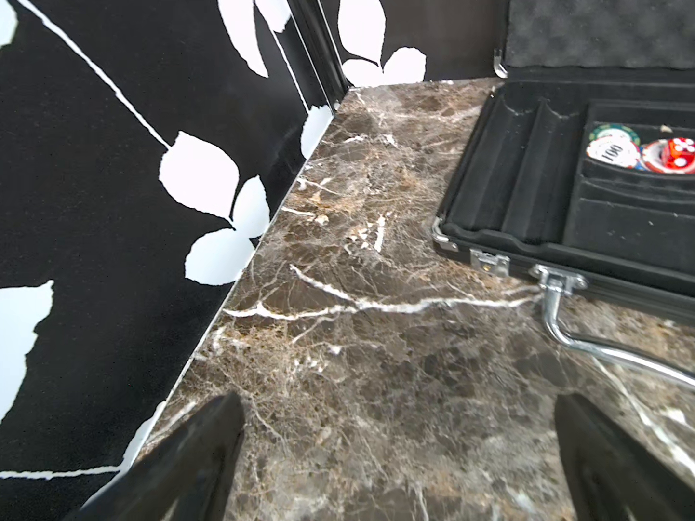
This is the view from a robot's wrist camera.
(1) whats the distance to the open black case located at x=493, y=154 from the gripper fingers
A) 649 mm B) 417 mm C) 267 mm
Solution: C
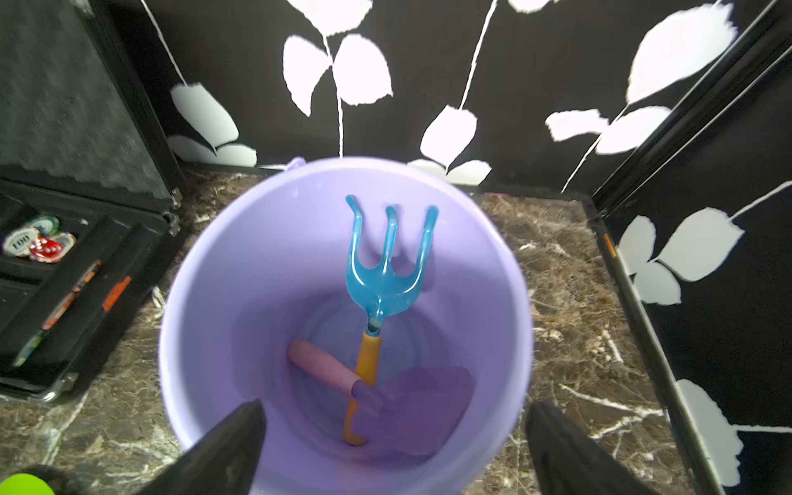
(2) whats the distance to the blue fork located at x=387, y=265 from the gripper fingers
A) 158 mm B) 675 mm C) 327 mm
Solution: A
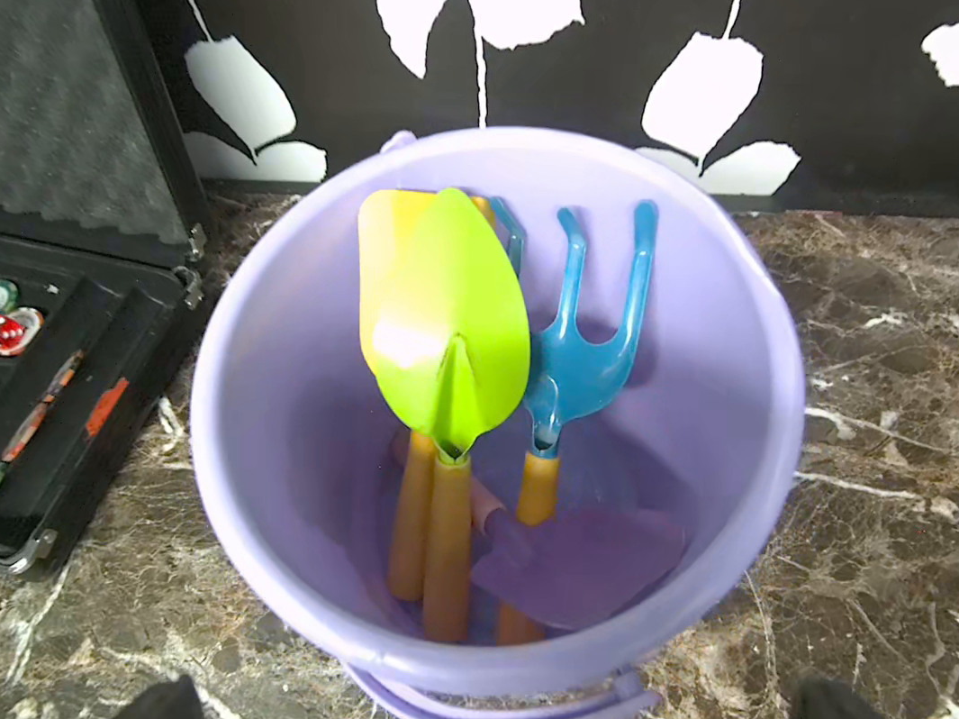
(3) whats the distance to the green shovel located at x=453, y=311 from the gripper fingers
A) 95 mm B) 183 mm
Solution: B
